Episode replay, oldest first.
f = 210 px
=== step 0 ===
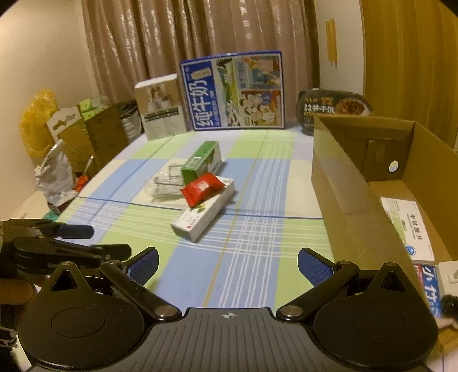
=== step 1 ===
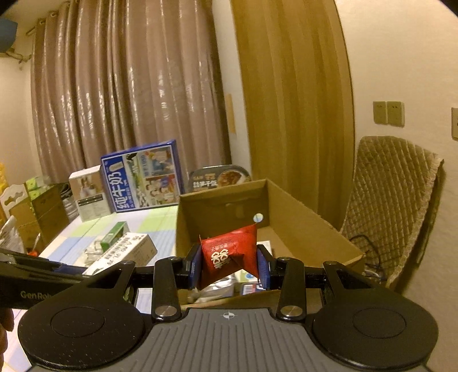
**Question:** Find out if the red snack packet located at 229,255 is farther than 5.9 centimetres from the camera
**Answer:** Yes

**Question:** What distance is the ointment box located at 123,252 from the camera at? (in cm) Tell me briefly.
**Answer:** 19.6 centimetres from the camera.

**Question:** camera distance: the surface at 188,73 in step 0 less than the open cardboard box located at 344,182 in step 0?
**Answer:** No

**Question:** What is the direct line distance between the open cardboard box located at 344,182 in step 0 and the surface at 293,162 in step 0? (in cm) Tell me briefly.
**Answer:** Close to 23.9 centimetres.

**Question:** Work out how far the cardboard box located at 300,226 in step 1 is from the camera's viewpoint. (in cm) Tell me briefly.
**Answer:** Roughly 36.0 centimetres.

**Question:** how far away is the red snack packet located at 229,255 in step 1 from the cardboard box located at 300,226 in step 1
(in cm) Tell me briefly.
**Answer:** About 26.9 centimetres.

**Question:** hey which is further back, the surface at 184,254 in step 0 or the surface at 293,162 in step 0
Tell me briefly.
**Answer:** It would be the surface at 293,162 in step 0.

